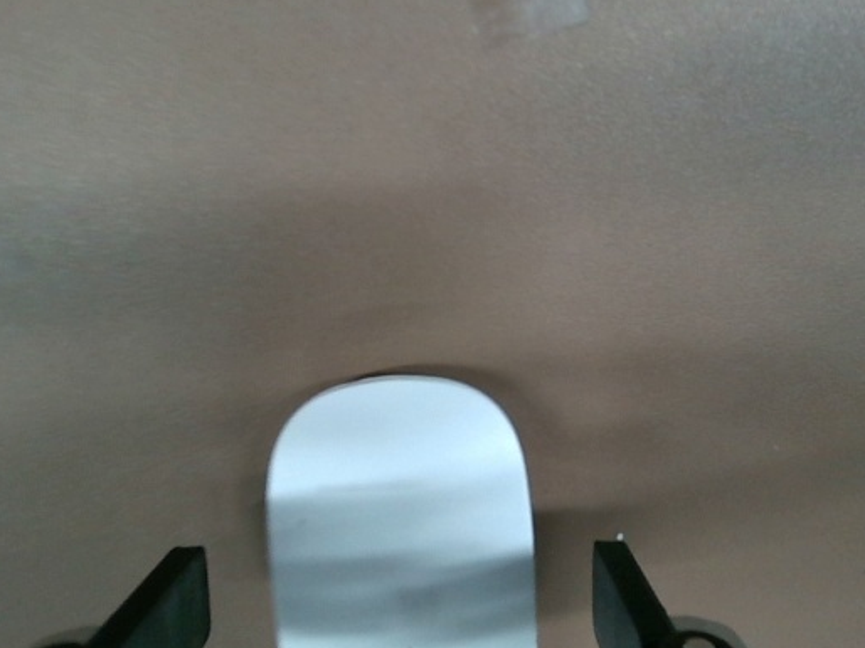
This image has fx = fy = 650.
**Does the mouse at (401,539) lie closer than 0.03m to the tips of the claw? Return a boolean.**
True

